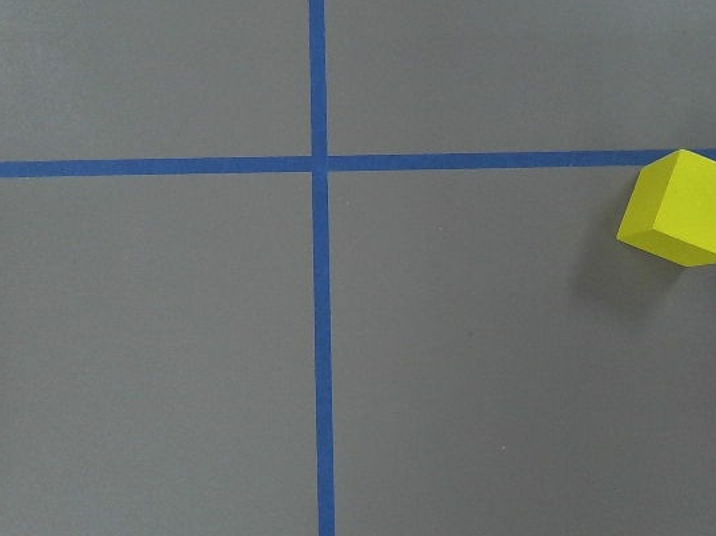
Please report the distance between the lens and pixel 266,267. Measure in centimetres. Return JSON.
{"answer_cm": 39}

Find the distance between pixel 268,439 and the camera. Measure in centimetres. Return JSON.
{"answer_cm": 38}

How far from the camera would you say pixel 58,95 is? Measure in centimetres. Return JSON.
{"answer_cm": 39}

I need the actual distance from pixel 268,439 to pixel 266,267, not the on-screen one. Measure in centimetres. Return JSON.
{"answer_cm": 11}

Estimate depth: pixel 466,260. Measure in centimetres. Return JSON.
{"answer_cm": 39}

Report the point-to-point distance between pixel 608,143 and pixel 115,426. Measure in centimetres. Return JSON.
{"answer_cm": 35}

